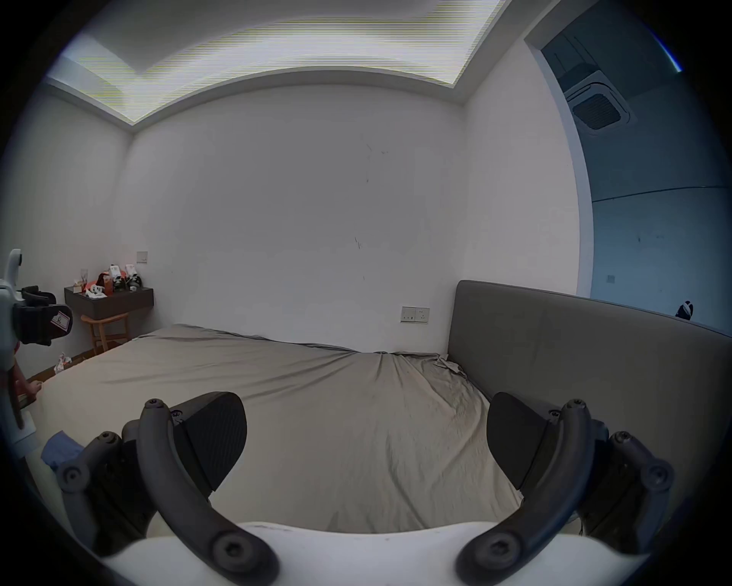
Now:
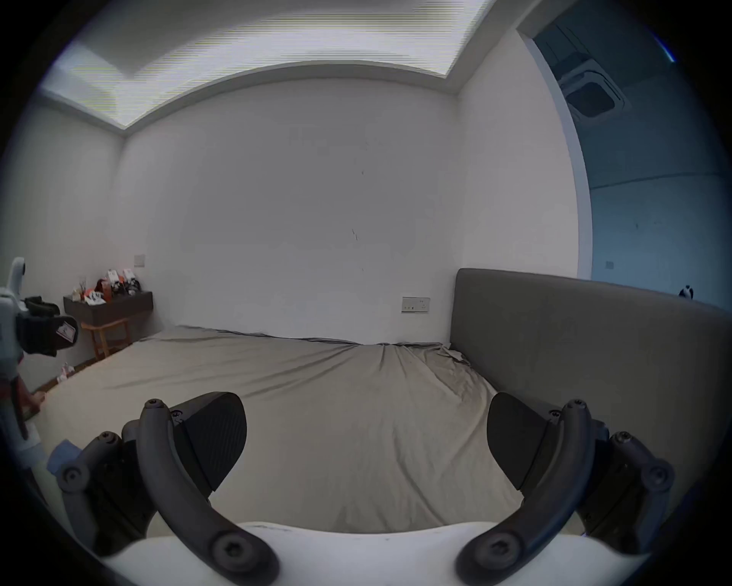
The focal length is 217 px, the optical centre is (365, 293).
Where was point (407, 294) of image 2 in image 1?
[407, 304]
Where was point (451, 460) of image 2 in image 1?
[442, 470]
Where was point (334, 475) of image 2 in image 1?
[326, 480]
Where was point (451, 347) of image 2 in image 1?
[448, 358]
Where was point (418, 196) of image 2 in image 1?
[422, 207]
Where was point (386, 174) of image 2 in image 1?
[391, 184]
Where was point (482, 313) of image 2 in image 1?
[480, 325]
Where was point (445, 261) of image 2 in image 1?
[444, 273]
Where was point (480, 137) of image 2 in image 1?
[486, 150]
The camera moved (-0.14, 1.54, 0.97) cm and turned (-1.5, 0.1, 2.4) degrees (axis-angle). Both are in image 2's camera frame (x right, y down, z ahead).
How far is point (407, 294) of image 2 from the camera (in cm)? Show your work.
Same point in image 1: (407, 304)
Lens distortion: small
Corrected for the turn = (407, 304) rotated by (1.5, -0.1, -2.4) degrees = (407, 297)
Parallax in y = 297 - 294 = 3 px, too small to triangulate
Estimated depth ≈ 129.2 cm
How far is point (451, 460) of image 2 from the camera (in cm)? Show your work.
Same point in image 1: (442, 470)
Lens distortion: too large to triangulate
Estimated depth ≈ 43.5 cm
